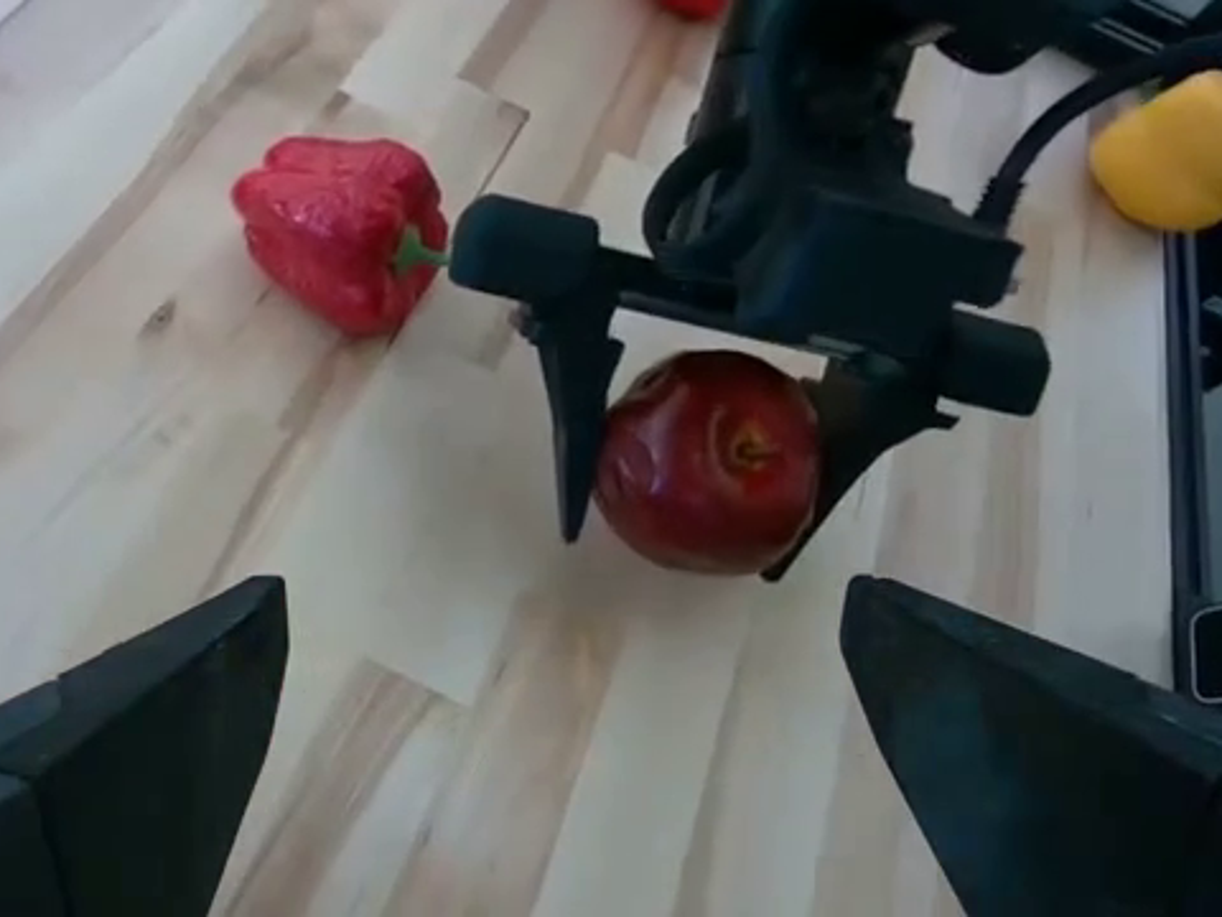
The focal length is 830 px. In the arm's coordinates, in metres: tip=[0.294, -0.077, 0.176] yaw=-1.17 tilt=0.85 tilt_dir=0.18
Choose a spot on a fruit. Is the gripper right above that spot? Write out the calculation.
Fruit: at (706, 472)
Spot straight below the gripper: (387, 779)
Error right in the image ≈ 0.074 m
Error up in the image ≈ 0.074 m
Image right, in the arm's axes = (cos(yaw), sin(yaw)) = (cos(-1.17), sin(-1.17)) = (0.390, -0.921)
Image up, in the arm's axes = (-sin(yaw), cos(yaw)) = (0.921, 0.390)
Move = error right · image right + error up · image up = 0.074 · (0.390, -0.921) + 0.074 · (0.921, 0.390) = (0.097, -0.039) m
Target = tip + move = (0.294, -0.077) + (0.097, -0.039) = (0.391, -0.116) m
Length of the move = √(0.097² + (-0.039)²) = 0.105 m
Lined up (within 0.02 m)? 0.105 ≥ 0.02, so no
